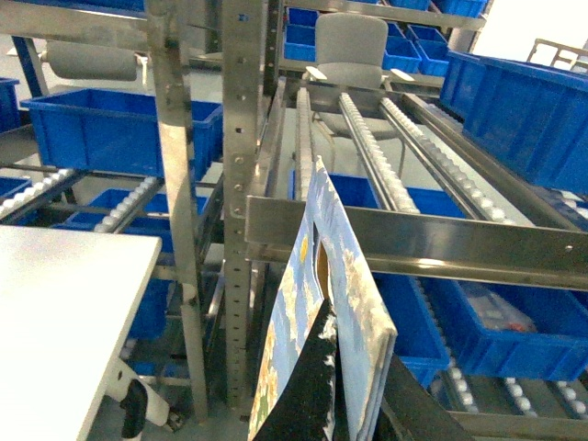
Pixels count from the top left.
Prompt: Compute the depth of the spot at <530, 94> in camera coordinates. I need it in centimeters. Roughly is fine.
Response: 66

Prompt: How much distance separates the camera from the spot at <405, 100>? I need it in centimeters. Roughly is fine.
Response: 125

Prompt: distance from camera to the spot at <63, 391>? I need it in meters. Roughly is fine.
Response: 0.42

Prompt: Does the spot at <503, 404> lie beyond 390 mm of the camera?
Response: Yes.

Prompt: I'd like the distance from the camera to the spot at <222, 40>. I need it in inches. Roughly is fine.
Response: 19

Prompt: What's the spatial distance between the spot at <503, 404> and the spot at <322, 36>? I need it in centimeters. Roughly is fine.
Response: 167

